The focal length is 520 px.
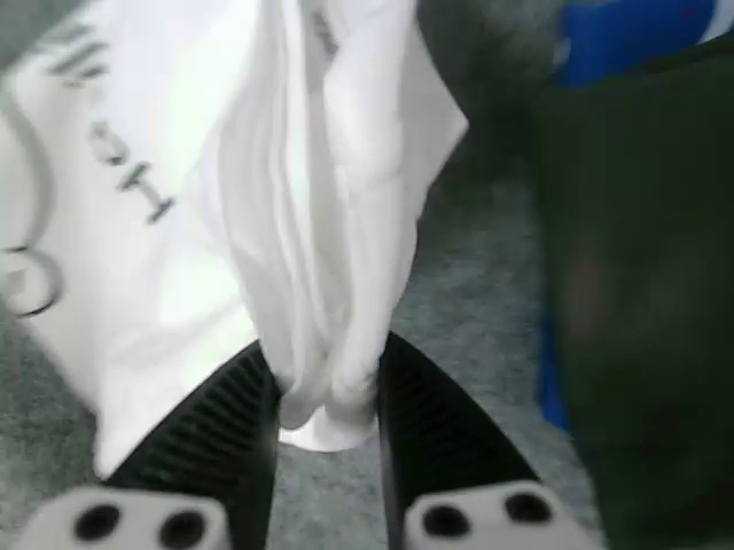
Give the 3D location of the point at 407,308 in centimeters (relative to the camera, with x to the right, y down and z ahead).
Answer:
(1.7, 1.4, 18.9)

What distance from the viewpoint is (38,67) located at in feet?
0.58

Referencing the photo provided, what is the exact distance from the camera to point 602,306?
0.476ft

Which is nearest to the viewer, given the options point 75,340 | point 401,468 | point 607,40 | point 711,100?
point 401,468

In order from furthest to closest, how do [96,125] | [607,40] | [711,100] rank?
[96,125] → [607,40] → [711,100]

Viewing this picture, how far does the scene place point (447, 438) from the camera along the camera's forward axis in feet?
0.31

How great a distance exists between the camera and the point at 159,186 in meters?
0.17

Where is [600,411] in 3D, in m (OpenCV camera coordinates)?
(0.071, 0.042, 0.154)

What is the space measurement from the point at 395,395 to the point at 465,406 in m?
0.01

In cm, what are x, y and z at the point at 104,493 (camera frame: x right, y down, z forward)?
(-3.7, 3.3, 7.6)

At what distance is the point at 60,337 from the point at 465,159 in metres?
0.17

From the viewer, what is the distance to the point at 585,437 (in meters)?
0.16

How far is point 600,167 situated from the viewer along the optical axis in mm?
134

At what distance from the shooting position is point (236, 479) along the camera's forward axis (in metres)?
0.09

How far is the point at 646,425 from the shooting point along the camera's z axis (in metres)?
0.15

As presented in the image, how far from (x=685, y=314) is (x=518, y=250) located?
2.13 inches

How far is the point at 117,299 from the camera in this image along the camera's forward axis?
0.19 metres

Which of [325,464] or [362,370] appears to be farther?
[325,464]

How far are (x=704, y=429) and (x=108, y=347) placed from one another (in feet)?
0.64

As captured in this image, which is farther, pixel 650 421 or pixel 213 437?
pixel 650 421

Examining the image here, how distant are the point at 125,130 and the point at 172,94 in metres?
0.02

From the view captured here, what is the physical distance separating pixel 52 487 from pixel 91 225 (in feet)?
0.44

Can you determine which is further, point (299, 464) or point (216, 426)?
point (299, 464)
